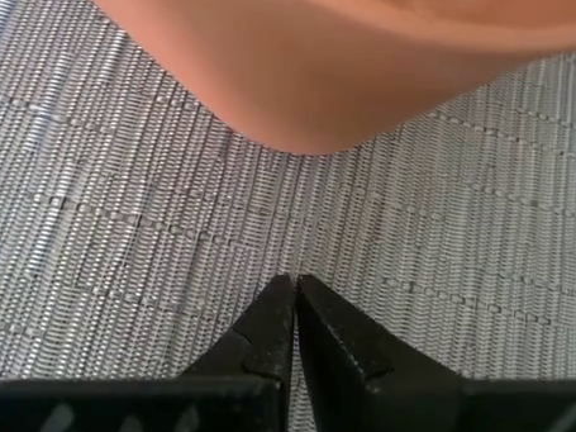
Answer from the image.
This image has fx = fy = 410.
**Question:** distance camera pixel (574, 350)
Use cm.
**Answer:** It's roughly 13.0 cm from the lens.

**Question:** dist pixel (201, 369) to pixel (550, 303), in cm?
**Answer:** Close to 11.8 cm.

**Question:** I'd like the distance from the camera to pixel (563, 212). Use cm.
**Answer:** Roughly 13.8 cm from the viewpoint.

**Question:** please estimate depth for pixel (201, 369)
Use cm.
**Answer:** About 5.9 cm.

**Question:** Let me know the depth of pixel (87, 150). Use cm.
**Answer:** Close to 10.6 cm.

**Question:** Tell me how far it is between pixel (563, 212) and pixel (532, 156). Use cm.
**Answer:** Estimated: 2.0 cm.

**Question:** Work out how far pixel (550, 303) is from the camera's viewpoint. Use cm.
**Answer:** Depth: 13.1 cm.

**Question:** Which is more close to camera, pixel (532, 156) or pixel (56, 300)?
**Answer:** Pixel (56, 300) is nearer.

